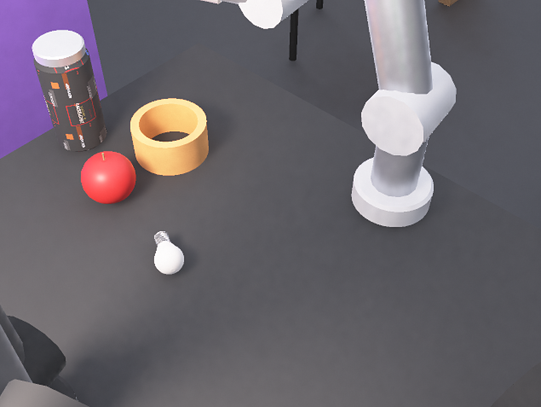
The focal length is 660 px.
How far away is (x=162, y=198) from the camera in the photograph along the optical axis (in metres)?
0.824

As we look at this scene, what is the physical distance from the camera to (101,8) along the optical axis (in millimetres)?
2672

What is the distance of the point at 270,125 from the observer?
921 mm

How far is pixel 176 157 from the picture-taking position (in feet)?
2.728

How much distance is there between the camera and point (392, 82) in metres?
0.674

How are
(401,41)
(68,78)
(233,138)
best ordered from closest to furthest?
(401,41) < (68,78) < (233,138)

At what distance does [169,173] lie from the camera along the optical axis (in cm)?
85.0

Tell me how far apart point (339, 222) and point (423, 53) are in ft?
0.767

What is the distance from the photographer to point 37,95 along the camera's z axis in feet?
4.170

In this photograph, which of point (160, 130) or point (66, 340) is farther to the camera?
point (160, 130)

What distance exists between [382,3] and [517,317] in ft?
1.183

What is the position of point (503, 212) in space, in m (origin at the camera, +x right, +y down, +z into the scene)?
(0.287, 0.011, 0.813)

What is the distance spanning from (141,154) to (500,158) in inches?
60.30

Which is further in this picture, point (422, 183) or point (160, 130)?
point (160, 130)

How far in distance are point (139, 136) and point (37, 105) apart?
54.7cm

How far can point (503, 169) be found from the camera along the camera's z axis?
80.72 inches

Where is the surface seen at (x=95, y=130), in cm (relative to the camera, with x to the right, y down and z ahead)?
(-22.9, -9.6, 86.4)

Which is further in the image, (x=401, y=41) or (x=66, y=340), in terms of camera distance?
(x=66, y=340)

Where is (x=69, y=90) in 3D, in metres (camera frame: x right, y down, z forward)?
(-0.245, -0.137, 0.803)

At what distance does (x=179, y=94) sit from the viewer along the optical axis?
3.174 feet

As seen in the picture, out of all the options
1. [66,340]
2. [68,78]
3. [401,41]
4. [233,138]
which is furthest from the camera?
[233,138]

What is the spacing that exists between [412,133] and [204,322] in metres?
0.296

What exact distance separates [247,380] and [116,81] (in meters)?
1.867
